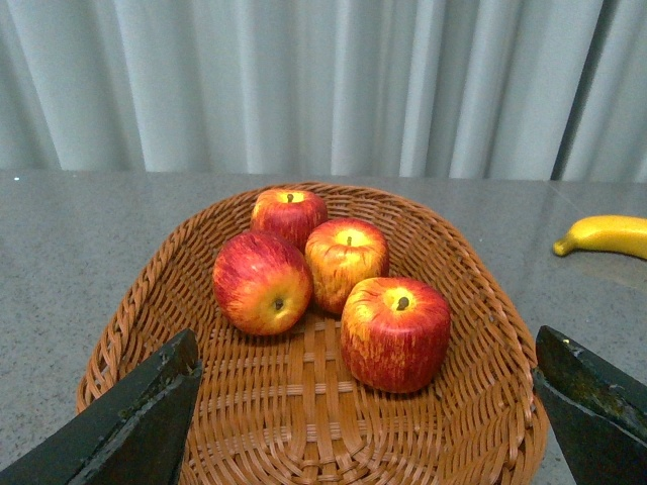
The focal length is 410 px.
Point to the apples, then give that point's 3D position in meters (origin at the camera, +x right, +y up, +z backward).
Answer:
(394, 334), at (0.041, -0.049, -0.229)

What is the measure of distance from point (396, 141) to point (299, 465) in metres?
0.523

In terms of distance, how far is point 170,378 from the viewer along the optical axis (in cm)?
8.2

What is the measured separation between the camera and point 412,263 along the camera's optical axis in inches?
14.16

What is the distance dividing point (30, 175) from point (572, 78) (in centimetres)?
84.0

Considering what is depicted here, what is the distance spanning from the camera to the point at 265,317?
276 millimetres

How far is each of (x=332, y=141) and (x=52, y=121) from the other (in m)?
0.434

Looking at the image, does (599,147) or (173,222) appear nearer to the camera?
(173,222)

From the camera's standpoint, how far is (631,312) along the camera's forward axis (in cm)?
35.1

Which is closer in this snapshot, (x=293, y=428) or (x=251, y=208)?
(x=293, y=428)

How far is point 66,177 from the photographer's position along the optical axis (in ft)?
2.103

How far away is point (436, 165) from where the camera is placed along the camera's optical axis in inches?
25.93

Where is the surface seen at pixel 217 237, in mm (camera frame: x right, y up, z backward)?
(-96, 10, -367)

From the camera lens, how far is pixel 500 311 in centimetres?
24.2

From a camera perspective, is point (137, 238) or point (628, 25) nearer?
point (137, 238)

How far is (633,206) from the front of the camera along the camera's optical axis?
1.820 ft

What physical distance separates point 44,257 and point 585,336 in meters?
0.521

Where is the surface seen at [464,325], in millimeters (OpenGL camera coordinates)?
(95, -52, -270)
